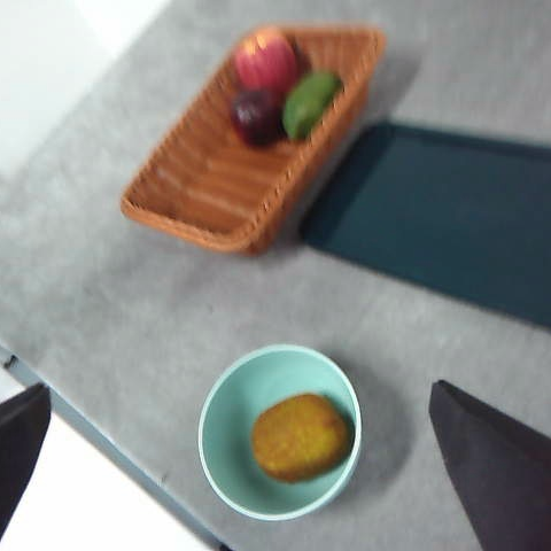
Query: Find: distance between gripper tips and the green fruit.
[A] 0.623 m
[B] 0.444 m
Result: B
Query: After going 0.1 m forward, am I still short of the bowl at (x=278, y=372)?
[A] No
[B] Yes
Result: B
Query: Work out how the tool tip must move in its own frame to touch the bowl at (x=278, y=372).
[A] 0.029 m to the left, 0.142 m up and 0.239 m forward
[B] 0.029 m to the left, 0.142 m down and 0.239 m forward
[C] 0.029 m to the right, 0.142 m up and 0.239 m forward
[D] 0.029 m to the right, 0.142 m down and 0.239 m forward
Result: D
